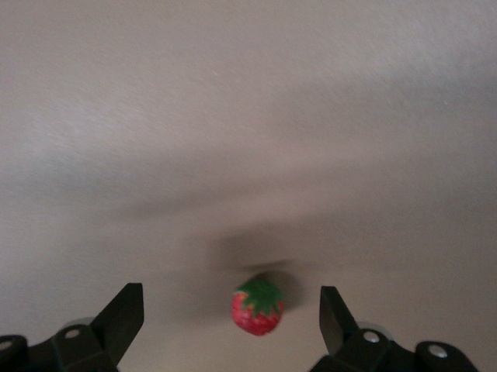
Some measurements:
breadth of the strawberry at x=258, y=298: 0.03 m
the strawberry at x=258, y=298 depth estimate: 0.18 m
